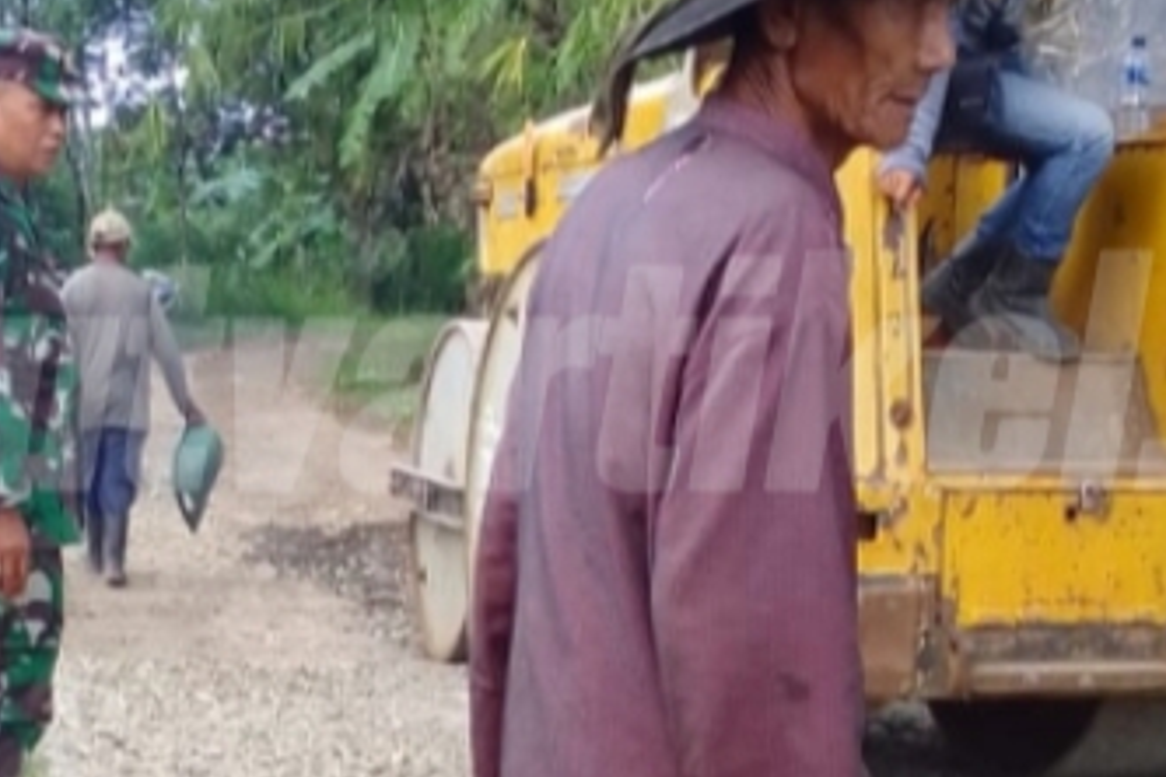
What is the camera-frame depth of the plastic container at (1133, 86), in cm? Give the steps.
Opposite edges: (1139, 33), (1130, 136)
True span across the line of sight ≈ 26.7 cm
Span in the image = √((1139 - 1130)² + (136 - 33)²) = 103 px
Focal length ≈ 2230 px
Distance = focal length · true span / span in the image = 2230 · 26.7 / 103 = 578.1 cm
